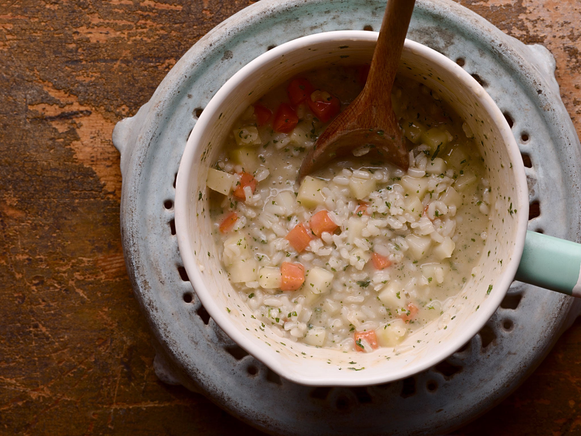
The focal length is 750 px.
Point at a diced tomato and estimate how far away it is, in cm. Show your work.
Position in the image: (323, 105)
Opposite edges: (309, 97), (338, 113)
Apparent size = √((338 - 309)² + (113 - 97)²) = 33 px
Actual size ≈ 1.7 cm
Distance = focal length × actual size / apparent size = 750 × 1.7 / 33 = 38.6 cm
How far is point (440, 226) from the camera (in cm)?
38.5
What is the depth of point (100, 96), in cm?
45.3
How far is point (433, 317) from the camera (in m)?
0.385
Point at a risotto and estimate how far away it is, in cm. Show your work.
Position in the image: (348, 215)
Opposite edges: (207, 183), (483, 239)
Apparent size = √((483 - 207)² + (239 - 183)²) = 282 px
Actual size ≈ 14.7 cm
Distance = focal length × actual size / apparent size = 750 × 14.7 / 282 = 39.1 cm
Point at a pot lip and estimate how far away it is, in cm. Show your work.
Position in the image: (223, 315)
Opposite edges: (177, 213), (526, 213)
Apparent size = 526 - 177 = 349 px
Actual size ≈ 15.7 cm
Distance = focal length × actual size / apparent size = 750 × 15.7 / 349 = 33.7 cm
